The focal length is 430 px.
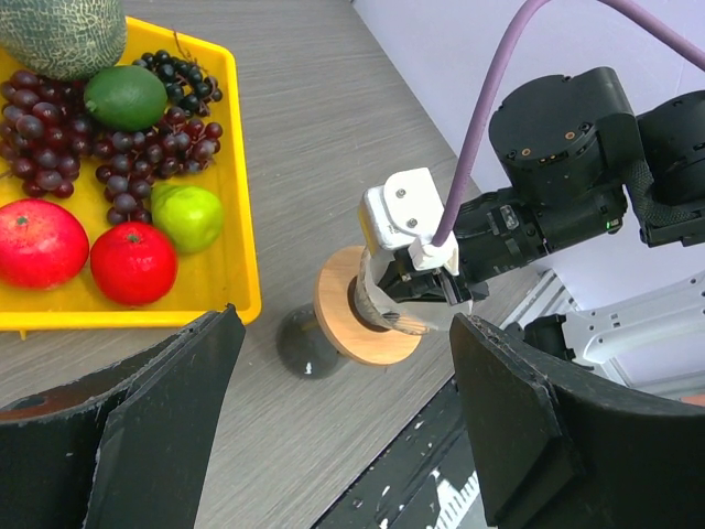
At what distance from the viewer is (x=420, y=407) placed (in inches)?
22.40

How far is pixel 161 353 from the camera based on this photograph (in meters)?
0.101

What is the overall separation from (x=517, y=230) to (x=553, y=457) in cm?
23.1

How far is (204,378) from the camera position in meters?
0.119

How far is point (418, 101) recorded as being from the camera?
87.6 centimetres

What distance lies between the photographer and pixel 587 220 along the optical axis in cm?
27.4

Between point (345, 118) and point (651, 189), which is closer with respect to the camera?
point (651, 189)

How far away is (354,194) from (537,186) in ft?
1.441

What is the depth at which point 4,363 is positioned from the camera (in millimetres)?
360

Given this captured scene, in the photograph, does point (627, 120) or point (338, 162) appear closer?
point (627, 120)

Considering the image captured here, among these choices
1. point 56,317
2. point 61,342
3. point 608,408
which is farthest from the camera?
point 61,342

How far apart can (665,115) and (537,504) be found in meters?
0.262

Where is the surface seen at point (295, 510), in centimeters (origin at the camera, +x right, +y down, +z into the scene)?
(-5.9, 24.7, 43.5)

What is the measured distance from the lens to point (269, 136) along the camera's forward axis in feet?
2.039

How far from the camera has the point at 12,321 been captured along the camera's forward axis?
0.325 m

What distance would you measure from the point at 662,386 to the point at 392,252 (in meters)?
0.823

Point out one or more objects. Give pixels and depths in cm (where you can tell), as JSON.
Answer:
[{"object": "dark glass cup", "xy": [300, 344]}, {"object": "ring", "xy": [336, 320]}, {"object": "filter", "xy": [438, 321], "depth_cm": 34.1}]

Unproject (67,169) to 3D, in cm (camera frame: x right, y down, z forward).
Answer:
(-27.7, -9.5, 41.5)
